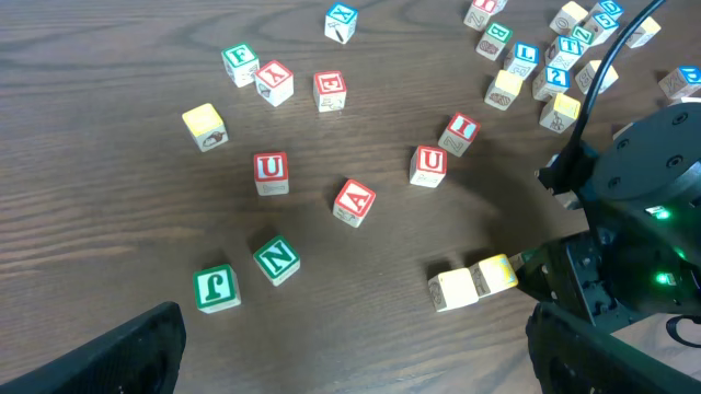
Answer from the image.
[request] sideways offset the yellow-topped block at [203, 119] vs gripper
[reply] 14.6 centimetres to the left.
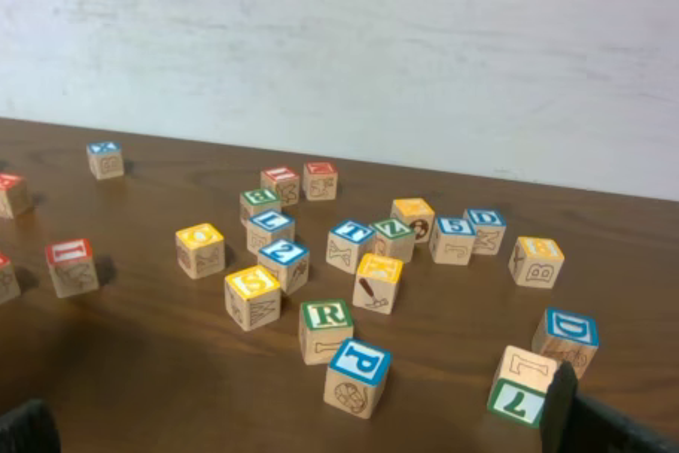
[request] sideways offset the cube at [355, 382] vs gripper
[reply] 3.3 centimetres to the right.
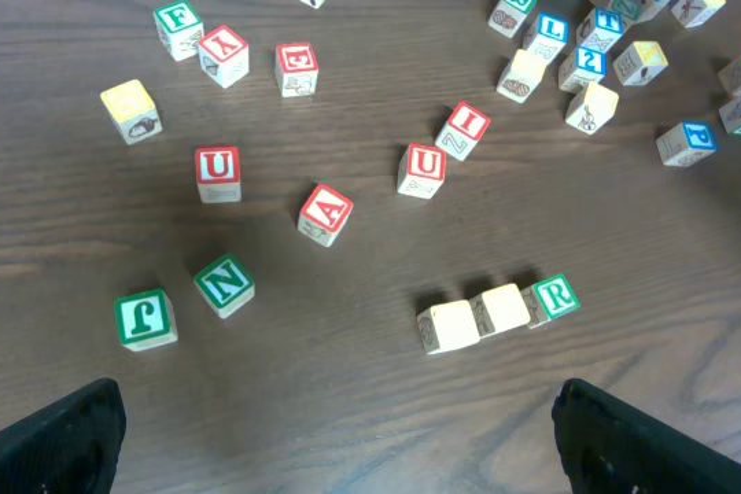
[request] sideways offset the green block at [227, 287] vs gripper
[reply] 6.9 centimetres to the left.
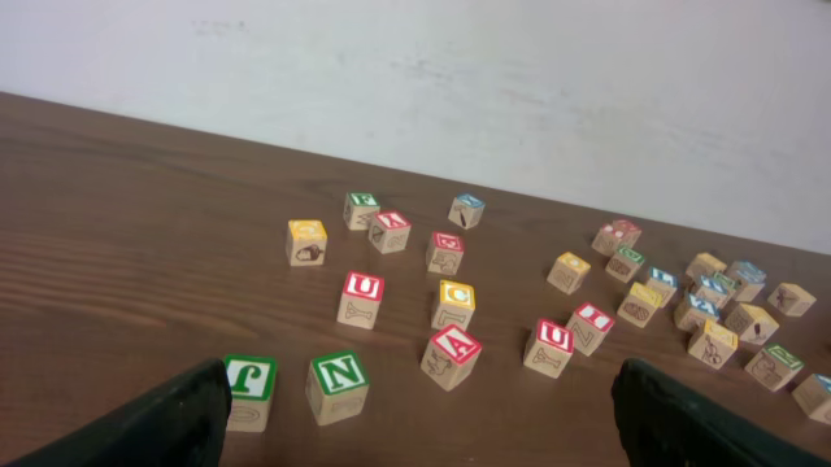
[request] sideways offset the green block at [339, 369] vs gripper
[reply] 4.8 centimetres to the left.
